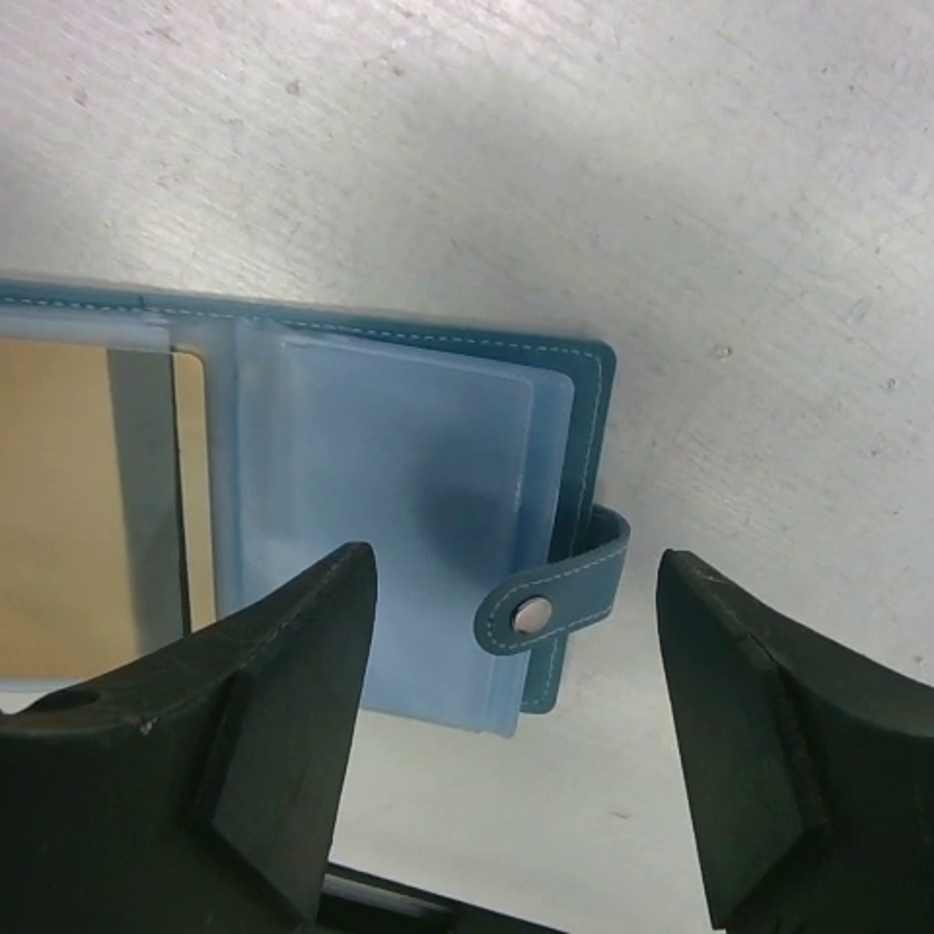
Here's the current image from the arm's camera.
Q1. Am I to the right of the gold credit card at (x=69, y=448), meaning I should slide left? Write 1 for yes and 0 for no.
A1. 1

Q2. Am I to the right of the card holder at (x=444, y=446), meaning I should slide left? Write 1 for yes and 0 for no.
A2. 1

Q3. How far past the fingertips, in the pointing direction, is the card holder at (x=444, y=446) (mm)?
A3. 36 mm

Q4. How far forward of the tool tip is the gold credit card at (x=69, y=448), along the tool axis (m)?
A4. 0.031 m

